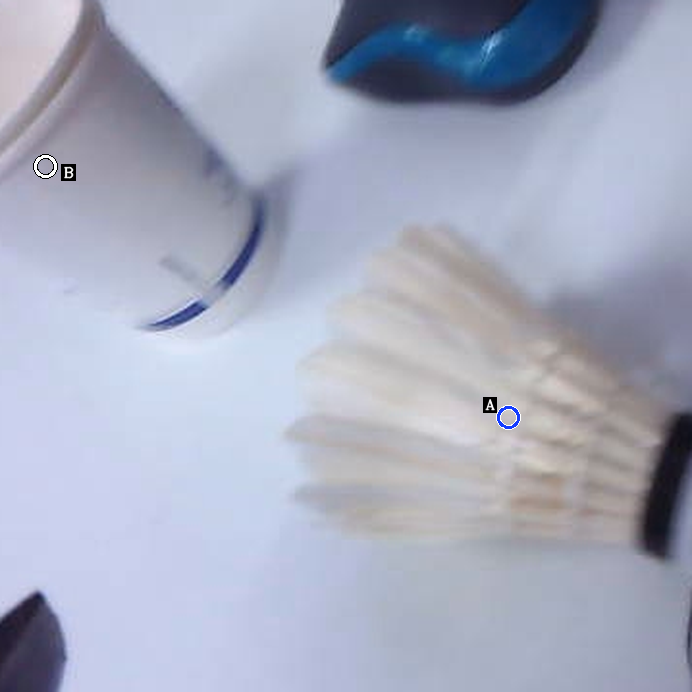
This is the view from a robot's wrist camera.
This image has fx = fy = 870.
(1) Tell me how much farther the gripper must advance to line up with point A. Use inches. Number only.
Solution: 2.1
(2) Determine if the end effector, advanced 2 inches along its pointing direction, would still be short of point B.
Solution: yep
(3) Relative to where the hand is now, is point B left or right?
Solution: left
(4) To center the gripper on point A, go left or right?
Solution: right
